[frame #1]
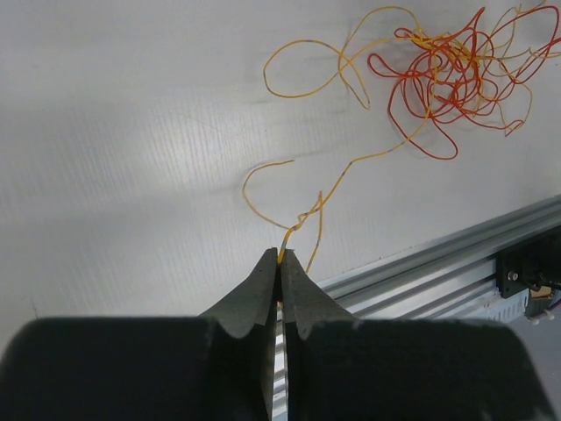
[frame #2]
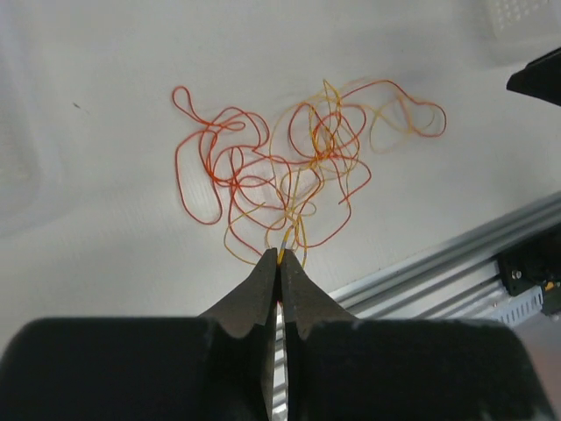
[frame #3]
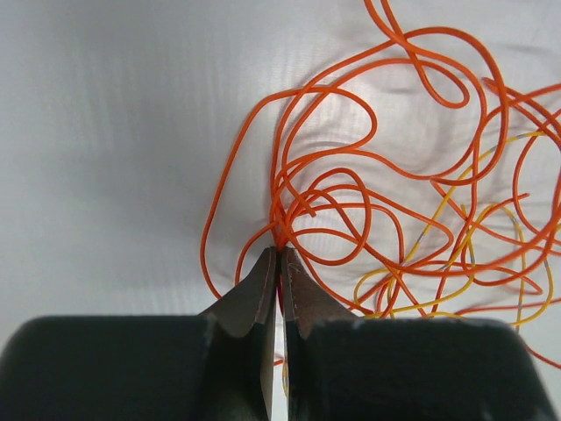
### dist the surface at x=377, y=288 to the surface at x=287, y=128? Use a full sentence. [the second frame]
The distance from the surface at x=377, y=288 to the surface at x=287, y=128 is 23.2 cm.

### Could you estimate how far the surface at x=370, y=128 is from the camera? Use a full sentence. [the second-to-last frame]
The image puts the surface at x=370, y=128 at a depth of 42.3 cm.

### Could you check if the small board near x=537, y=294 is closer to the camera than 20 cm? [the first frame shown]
no

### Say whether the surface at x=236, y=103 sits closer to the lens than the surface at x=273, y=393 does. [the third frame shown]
no

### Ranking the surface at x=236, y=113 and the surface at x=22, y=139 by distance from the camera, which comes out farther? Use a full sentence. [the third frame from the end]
Ranking the surface at x=236, y=113 and the surface at x=22, y=139 by depth, the farther comes out as the surface at x=236, y=113.

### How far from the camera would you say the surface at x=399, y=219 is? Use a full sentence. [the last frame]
In camera coordinates, the surface at x=399, y=219 has a depth of 15.2 cm.

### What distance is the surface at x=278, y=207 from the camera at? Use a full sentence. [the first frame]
Along the camera's viewing axis, the surface at x=278, y=207 is 31.7 cm out.

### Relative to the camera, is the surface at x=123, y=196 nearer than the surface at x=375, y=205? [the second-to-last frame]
yes

